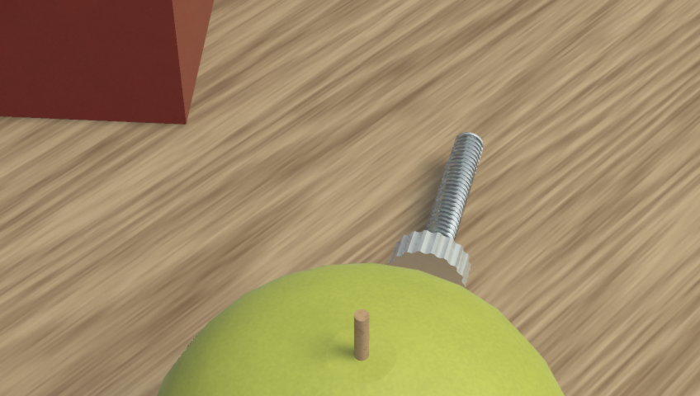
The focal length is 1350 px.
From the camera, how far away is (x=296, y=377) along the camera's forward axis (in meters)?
0.222

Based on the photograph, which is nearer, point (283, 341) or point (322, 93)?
point (283, 341)

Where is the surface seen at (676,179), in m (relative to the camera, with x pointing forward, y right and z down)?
(0.361, 0.087, -0.005)

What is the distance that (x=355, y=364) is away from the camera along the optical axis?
222 millimetres

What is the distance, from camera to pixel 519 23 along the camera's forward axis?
40.9cm

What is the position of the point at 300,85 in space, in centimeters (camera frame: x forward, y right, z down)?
(38.9, -1.4, -3.2)

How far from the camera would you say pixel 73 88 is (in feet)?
1.210

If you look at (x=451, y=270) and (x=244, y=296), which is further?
(x=451, y=270)

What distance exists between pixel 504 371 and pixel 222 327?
0.050 metres

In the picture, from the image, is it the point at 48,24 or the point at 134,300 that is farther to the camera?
the point at 48,24

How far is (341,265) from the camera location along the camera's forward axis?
9.97 inches

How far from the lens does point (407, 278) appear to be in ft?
0.798

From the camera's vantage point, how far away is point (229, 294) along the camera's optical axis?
0.332 metres

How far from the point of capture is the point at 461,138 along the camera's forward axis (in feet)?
1.162

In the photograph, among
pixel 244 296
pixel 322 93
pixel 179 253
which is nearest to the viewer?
pixel 244 296

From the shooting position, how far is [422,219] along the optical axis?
351 mm

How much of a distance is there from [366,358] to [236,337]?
25mm

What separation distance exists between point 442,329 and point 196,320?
0.110 metres

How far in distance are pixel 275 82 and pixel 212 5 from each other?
4.0 centimetres

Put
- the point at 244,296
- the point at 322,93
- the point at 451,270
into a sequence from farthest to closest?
the point at 322,93, the point at 451,270, the point at 244,296

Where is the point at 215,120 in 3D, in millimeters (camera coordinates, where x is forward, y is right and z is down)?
(378, -38, -22)

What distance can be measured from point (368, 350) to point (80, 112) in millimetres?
178

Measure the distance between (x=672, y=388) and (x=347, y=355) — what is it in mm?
118
